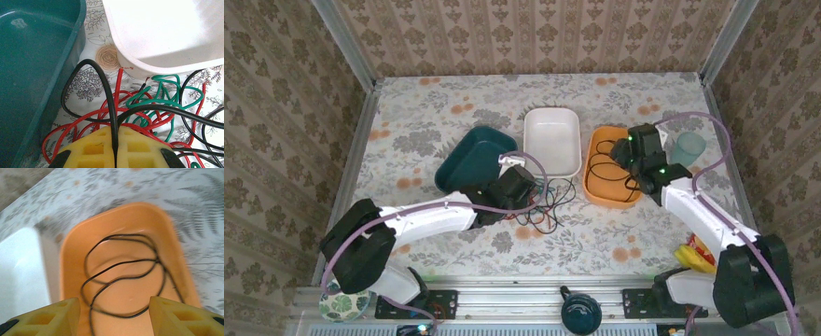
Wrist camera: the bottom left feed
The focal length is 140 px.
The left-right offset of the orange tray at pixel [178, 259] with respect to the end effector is 6.9cm right.
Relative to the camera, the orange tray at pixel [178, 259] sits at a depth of 14.5cm.
